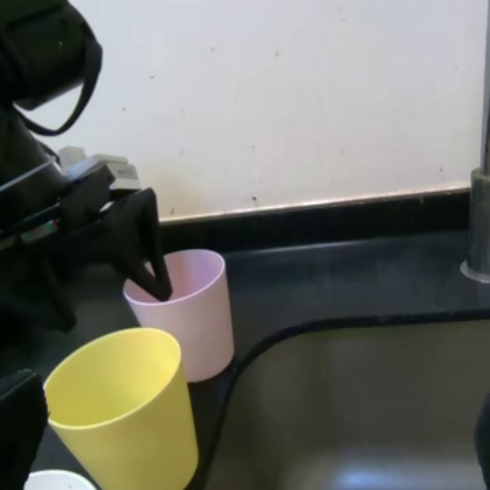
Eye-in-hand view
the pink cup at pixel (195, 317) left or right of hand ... left
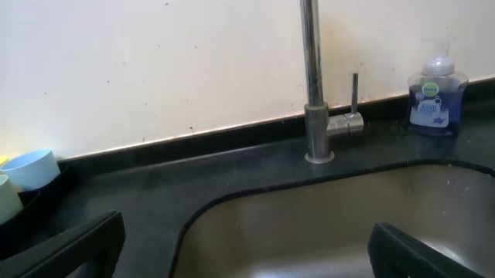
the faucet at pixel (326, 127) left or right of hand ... right
